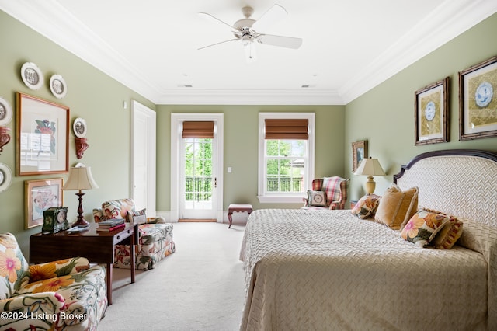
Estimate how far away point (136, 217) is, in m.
3.596
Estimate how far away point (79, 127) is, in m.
3.143
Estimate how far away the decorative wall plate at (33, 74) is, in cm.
245.8
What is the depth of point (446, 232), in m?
2.064
